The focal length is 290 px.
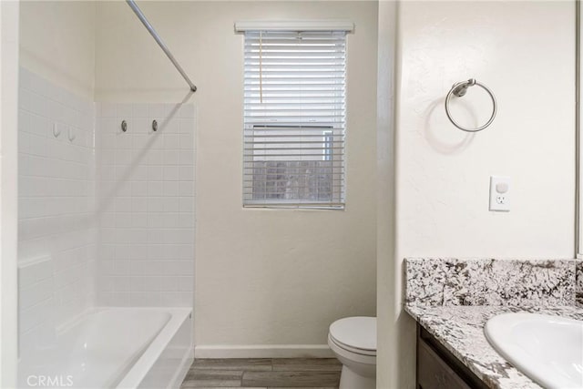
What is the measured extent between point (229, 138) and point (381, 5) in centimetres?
130

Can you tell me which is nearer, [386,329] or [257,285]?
[386,329]

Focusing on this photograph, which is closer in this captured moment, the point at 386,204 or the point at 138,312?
the point at 386,204

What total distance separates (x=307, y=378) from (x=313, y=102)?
71.7 inches

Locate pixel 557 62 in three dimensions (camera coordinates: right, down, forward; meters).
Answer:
(0.87, -0.43, 0.96)

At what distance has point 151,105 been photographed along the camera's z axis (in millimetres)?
2027

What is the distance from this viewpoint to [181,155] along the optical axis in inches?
80.0

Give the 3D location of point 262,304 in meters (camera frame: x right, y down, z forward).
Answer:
(-0.20, 0.77, 2.06)

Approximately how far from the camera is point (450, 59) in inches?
37.3

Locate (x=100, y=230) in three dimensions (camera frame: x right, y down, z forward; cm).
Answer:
(-132, 25, 202)

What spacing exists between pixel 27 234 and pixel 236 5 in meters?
1.86

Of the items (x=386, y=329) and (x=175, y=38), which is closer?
(x=386, y=329)

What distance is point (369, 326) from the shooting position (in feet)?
5.38

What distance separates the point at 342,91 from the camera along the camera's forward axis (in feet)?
6.86

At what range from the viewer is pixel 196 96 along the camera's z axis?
2.04m

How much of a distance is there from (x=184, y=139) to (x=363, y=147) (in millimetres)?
1246

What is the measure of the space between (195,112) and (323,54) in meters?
0.99

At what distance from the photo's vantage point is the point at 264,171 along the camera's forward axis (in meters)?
2.09

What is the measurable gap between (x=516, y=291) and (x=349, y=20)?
1.91 m

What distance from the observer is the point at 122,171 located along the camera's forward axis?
2.02m

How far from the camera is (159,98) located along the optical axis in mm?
2035
